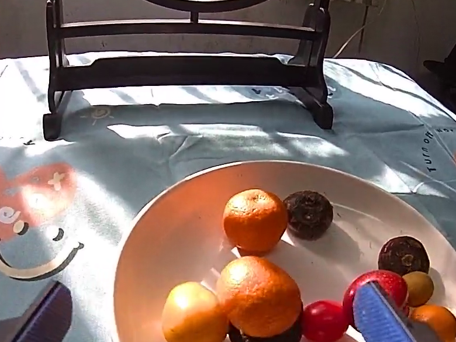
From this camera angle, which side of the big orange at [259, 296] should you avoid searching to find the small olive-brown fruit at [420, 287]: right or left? left
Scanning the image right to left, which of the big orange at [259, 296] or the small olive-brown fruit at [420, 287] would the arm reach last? the big orange
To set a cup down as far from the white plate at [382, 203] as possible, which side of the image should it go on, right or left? left
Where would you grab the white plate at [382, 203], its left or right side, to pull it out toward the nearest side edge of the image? right
